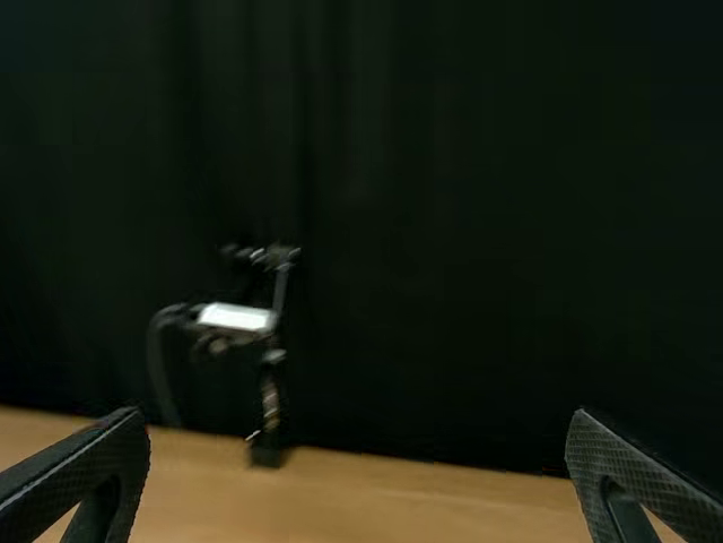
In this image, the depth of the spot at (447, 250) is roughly 640 millimetres.
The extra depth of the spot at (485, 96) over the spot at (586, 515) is 482 millimetres.
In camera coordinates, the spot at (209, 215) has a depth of 689 millimetres.
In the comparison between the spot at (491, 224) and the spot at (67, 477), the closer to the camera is the spot at (67, 477).
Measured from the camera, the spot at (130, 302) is 762 millimetres away.
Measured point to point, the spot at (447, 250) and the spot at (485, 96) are 212 millimetres apart.
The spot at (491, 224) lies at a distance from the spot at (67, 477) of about 606 millimetres.
